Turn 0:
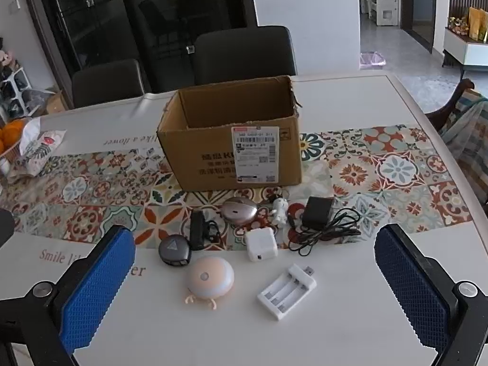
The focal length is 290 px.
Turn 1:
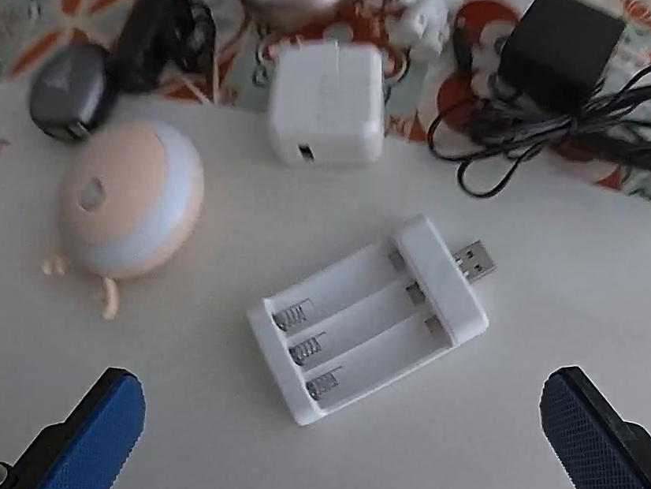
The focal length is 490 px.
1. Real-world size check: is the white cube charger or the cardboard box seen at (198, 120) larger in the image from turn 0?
cardboard box
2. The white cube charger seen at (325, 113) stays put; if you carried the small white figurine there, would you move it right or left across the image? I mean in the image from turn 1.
left
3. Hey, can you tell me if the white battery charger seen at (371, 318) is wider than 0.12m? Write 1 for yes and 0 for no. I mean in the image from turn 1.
0
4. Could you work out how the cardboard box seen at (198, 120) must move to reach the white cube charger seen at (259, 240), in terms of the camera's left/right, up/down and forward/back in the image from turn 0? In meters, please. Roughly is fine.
right: 0.13, down: 0.20, back: 0.19
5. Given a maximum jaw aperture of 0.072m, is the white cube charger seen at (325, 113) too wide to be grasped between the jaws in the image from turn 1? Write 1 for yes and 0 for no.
0
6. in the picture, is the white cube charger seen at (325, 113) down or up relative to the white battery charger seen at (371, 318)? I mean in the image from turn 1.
up
